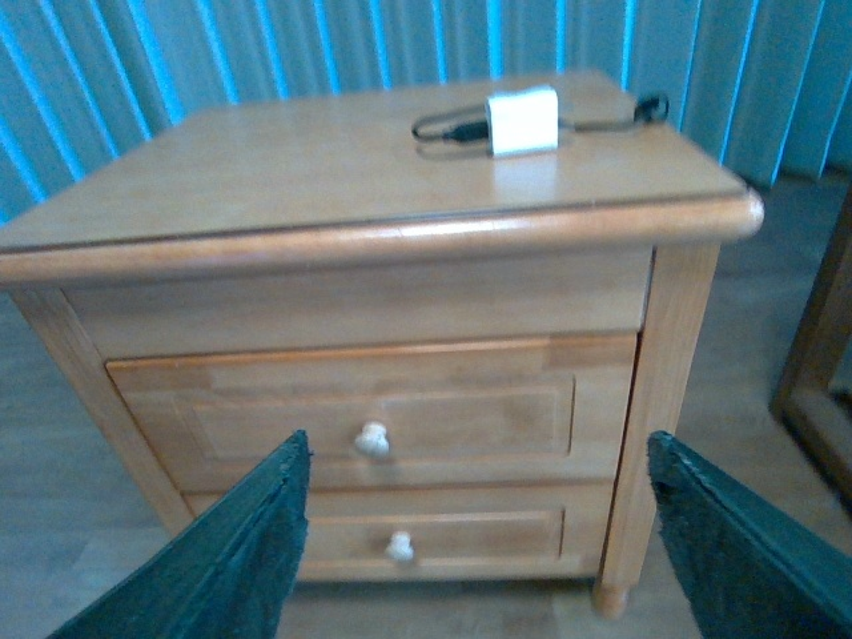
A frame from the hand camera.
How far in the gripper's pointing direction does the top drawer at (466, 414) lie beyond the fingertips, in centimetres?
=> 22.9 cm
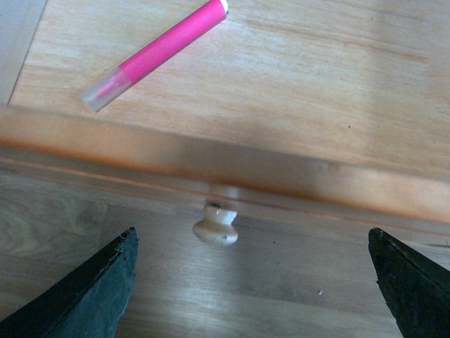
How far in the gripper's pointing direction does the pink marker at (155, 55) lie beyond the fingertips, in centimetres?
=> 14.3 cm
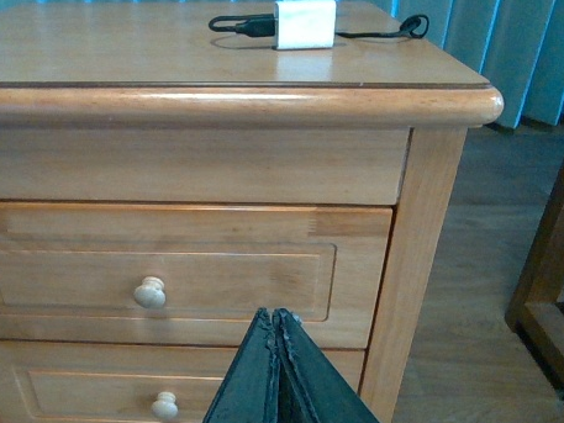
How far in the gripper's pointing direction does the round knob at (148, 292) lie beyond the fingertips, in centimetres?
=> 22.9 cm
